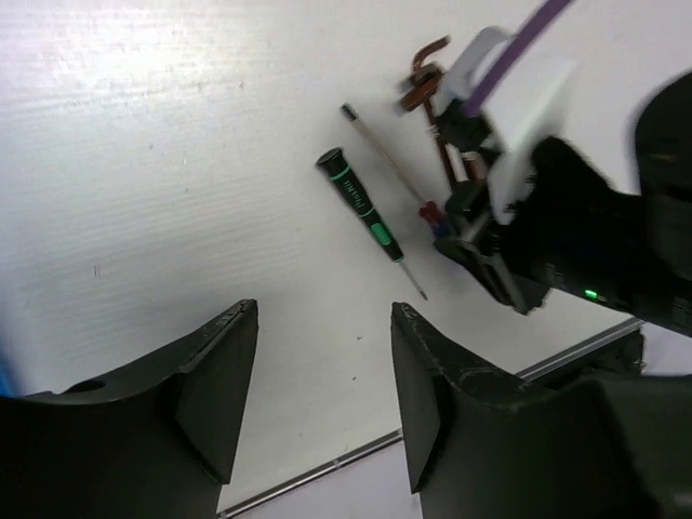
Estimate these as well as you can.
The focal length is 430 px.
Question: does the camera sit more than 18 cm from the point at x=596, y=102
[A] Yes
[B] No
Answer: [A] Yes

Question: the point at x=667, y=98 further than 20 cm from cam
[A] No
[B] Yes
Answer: [A] No

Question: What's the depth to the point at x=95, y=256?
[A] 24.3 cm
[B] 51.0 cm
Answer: [A] 24.3 cm

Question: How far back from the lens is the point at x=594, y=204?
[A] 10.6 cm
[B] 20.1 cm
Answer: [B] 20.1 cm

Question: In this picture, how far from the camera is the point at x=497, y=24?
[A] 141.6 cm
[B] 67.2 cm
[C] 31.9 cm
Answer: [C] 31.9 cm

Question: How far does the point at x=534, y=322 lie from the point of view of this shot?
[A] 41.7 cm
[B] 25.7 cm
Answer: [A] 41.7 cm

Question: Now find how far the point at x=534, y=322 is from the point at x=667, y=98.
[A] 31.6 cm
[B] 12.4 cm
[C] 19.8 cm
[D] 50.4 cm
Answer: [A] 31.6 cm

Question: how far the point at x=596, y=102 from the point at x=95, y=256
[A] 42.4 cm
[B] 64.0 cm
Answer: [A] 42.4 cm

